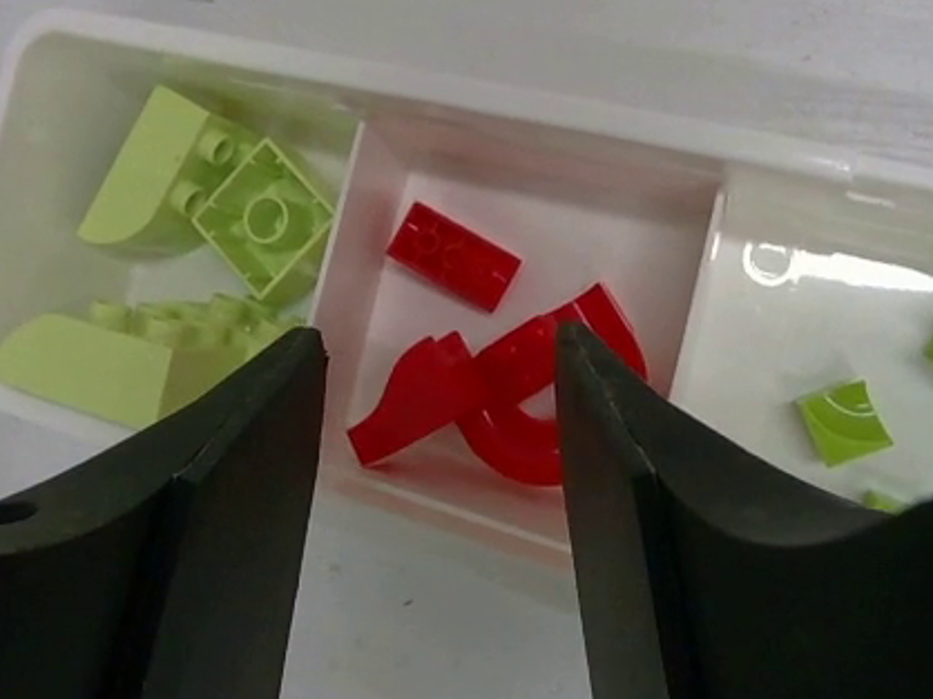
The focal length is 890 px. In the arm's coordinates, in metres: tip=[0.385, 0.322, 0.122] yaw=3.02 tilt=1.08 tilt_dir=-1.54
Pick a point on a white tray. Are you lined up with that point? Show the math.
White tray: at (773, 266)
Spot straight below the gripper: (526, 359)
Error right in the picture ≈ 0.060 m
Error up in the picture ≈ 0.022 m
Picture right, in the arm's axes = (cos(yaw), sin(yaw)) = (cos(3.02), sin(3.02)) = (-0.993, 0.121)
Picture up, in the arm's axes = (-sin(yaw), cos(yaw)) = (-0.121, -0.993)
Move = error right × picture right + error up × picture up = 0.060 × (-0.993, 0.121) + 0.022 × (-0.121, -0.993) = (-0.062, -0.015) m
New position = tip + move = (0.385, 0.322) + (-0.062, -0.015) = (0.323, 0.307) m
Distance to move = √((-0.062)² + (-0.015)²) = 0.064 m
Lined up (within 0.02 m)? 0.064 ≥ 0.02, so no
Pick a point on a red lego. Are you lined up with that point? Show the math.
Red lego: at (436, 246)
Spot straight below the gripper: (526, 359)
Error right in the picture ≈ -0.023 m
Error up in the picture ≈ 0.029 m
Picture right, in the arm's axes = (cos(yaw), sin(yaw)) = (cos(3.02), sin(3.02)) = (-0.993, 0.121)
Picture up, in the arm's axes = (-sin(yaw), cos(yaw)) = (-0.121, -0.993)
Move = error right × picture right + error up × picture up = -0.023 × (-0.993, 0.121) + 0.029 × (-0.121, -0.993) = (0.019, -0.032) m
New position = tip + move = (0.385, 0.322) + (0.019, -0.032) = (0.404, 0.290) m
Distance to move = √(0.019² + (-0.032)²) = 0.037 m
Lined up (within 0.02 m)? 0.037 ≥ 0.02, so no
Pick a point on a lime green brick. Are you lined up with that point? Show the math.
Lime green brick: at (844, 425)
Spot straight below the gripper: (526, 359)
Error right in the picture ≈ 0.074 m
Error up in the picture ≈ -0.016 m
Picture right, in the arm's axes = (cos(yaw), sin(yaw)) = (cos(3.02), sin(3.02)) = (-0.993, 0.121)
Picture up, in the arm's axes = (-sin(yaw), cos(yaw)) = (-0.121, -0.993)
Move = error right × picture right + error up × picture up = 0.074 × (-0.993, 0.121) + (-0.016) × (-0.121, -0.993) = (-0.072, 0.025) m
New position = tip + move = (0.385, 0.322) + (-0.072, 0.025) = (0.313, 0.347) m
Distance to move = √((-0.072)² + 0.025²) = 0.076 m
Lined up (within 0.02 m)? 0.076 ≥ 0.02, so no
